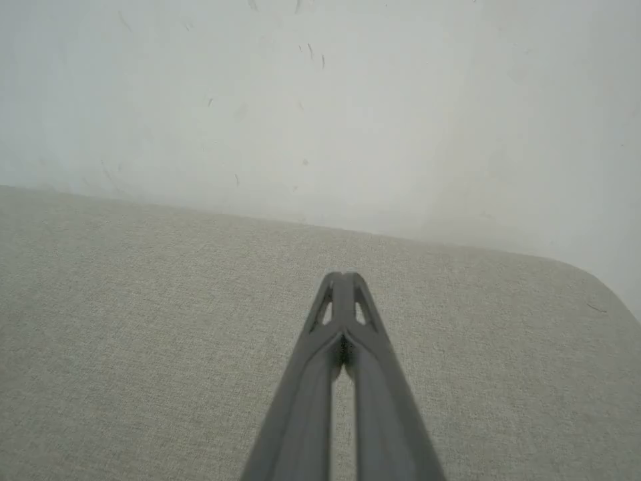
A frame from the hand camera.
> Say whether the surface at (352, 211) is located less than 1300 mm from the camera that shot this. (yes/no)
yes
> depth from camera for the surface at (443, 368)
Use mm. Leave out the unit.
267
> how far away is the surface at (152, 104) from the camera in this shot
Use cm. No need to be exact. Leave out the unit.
56
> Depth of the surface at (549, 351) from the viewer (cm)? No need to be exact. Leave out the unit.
29
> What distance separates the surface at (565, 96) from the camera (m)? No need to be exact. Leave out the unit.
0.43
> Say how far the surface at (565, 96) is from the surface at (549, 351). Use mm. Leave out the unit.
359
